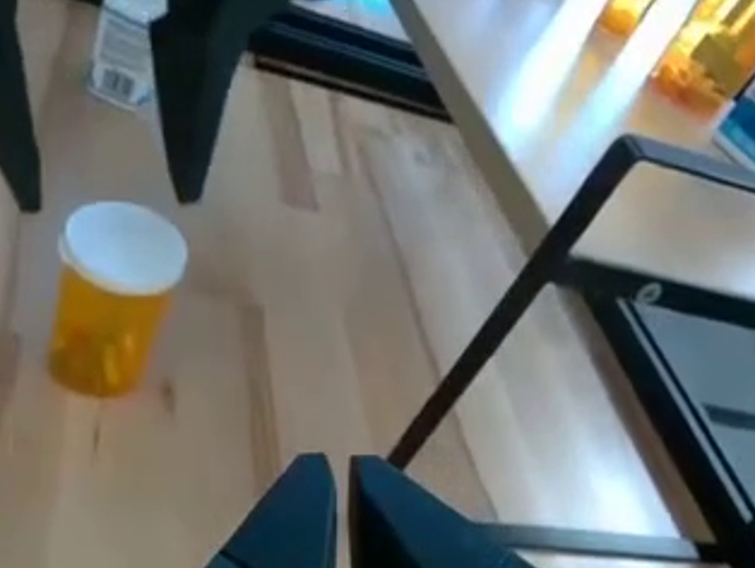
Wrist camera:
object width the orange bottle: 4.1 cm
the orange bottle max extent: 7.6 cm
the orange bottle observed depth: 27.5 cm
